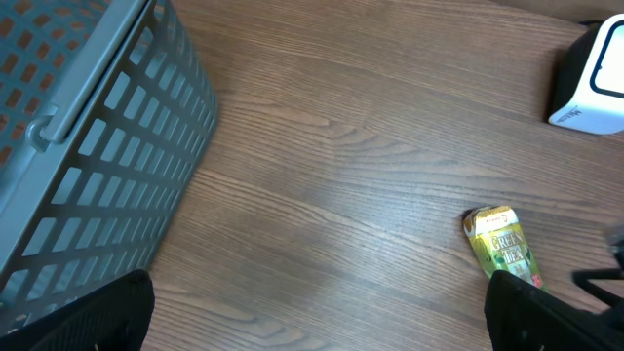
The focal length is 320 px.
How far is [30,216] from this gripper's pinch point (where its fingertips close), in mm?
178

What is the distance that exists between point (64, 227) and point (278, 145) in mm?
274

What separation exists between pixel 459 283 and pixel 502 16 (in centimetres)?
39.6

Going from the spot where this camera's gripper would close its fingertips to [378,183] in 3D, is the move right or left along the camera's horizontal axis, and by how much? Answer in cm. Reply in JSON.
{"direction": "right", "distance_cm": 9.1}

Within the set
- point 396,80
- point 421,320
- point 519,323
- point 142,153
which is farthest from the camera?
point 396,80

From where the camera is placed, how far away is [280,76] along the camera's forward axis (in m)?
0.469

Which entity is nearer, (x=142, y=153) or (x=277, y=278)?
(x=142, y=153)

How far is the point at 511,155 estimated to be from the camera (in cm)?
43.6

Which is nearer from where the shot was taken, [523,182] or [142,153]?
[142,153]

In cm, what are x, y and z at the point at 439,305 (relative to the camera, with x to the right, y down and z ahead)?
(16.3, 16.8, 40.9)

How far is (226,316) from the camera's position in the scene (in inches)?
16.44

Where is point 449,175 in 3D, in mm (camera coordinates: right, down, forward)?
(188, -2, 435)

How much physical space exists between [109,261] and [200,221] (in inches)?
5.56

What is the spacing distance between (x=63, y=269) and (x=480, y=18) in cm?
58.7

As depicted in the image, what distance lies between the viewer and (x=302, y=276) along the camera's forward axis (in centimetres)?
42.2

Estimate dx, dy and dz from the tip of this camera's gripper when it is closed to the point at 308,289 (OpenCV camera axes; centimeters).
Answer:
(-0.5, 11.5, 32.4)

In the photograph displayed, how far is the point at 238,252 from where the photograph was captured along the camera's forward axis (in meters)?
0.430

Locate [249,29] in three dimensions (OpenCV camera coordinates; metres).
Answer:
(-0.099, -0.225, 0.484)

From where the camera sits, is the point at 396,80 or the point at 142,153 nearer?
the point at 142,153

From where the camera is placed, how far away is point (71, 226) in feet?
0.761

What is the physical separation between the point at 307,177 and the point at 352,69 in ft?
0.570

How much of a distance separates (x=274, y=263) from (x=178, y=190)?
156 millimetres

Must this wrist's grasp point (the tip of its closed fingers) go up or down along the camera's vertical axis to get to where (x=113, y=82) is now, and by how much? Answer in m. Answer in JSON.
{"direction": "up", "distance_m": 0.095}

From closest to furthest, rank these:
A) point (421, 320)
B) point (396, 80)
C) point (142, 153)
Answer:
1. point (142, 153)
2. point (421, 320)
3. point (396, 80)

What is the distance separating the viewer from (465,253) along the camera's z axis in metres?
0.418

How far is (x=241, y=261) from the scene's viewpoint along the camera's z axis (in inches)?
16.85

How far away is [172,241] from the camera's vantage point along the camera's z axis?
0.436 metres
